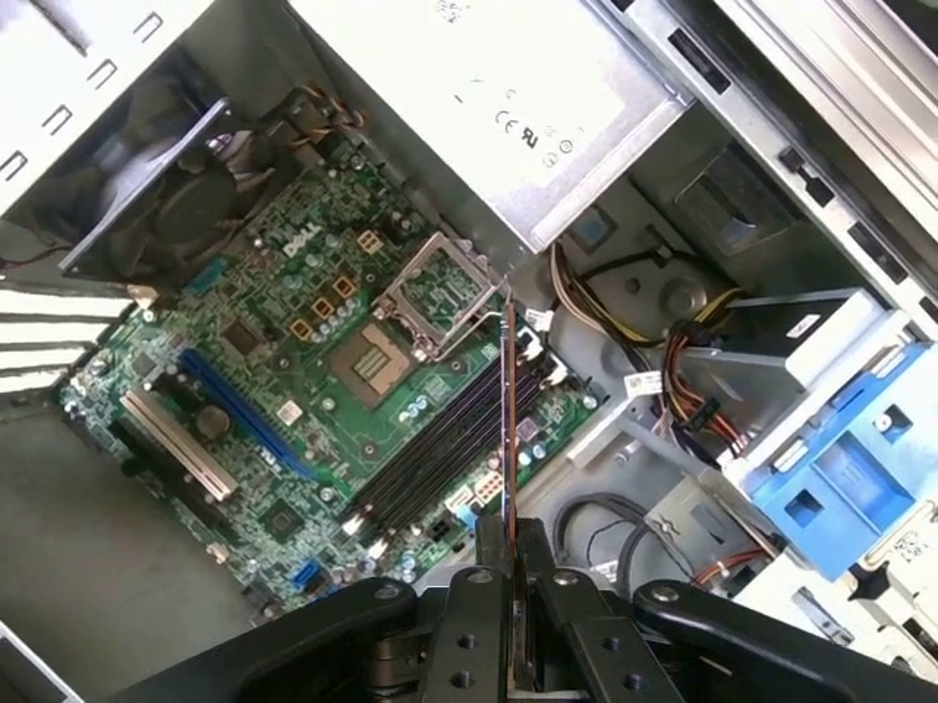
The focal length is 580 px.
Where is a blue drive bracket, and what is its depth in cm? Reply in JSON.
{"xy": [865, 467], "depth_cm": 20.9}
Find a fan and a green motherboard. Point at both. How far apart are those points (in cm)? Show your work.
Fan: pixel (157, 186), depth ≈ 22.3 cm
Green motherboard: pixel (298, 391), depth ≈ 35.8 cm
Difference across the image ≈ 8.9 cm
Depth difference = 35.8 − 22.3 = 13.5 cm
Straight-line distance = √(difference across the image² + depth difference²) = √(8.9² + 13.5²) = 16.2 cm
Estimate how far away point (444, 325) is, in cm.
35.4
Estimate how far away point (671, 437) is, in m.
0.334
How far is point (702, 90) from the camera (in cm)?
19.9
